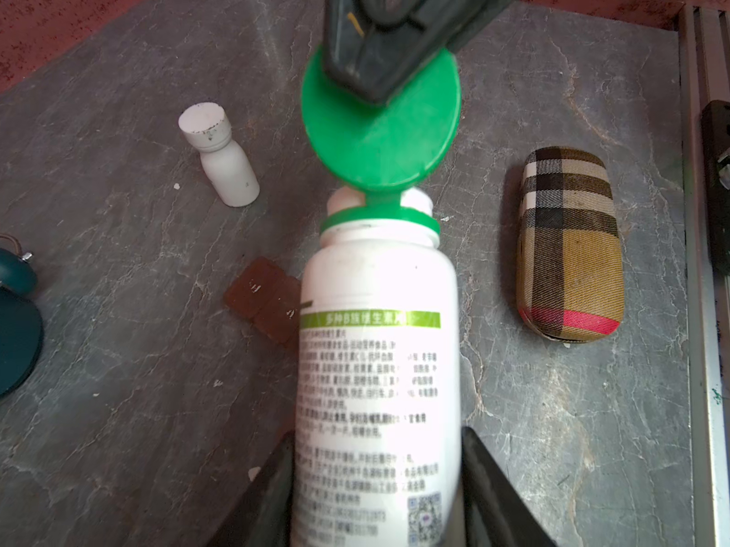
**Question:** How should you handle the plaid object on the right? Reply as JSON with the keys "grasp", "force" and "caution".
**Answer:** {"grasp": "close the fingers across its narrower sides, near the middle", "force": "gentle to moderate", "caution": "avoid squeezing hard, as it may be a case with something fragile inside"}

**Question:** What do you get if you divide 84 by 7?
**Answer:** Dividing 84 by 7 gives 12.

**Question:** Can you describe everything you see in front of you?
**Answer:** A large white bottle with an open green lid and a printed label is close to me, with black gripper parts around it. Behind it on a cracked grey surface are a smaller white bottle, a brown object and a rounded plaid case in tan, black, white and pink. A dark teal object is partly visible at the left edge, and a metal rail runs along the right.

**Question:** whether point (139, 201) is farther from the viewer than point (15, 92)
**Answer:** No

**Question:** How far back from the lens is the white pill bottle at (376, 369), in centimeters?
**Answer:** ~7.3 centimeters

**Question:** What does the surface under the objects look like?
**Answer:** It is a dark grey surface covered in fine pale cracks and scuffs, like worn stone.

**Question:** Tell me the distance between point (652, 119) and point (33, 124). I need it in centimeters.
**Answer:** ~65.1 centimeters

**Question:** If you stretched a string from the white pill bottle at (376, 369) straight to point (15, 92), how long would it be, in centimeters?
**Answer:** ~54.6 centimeters

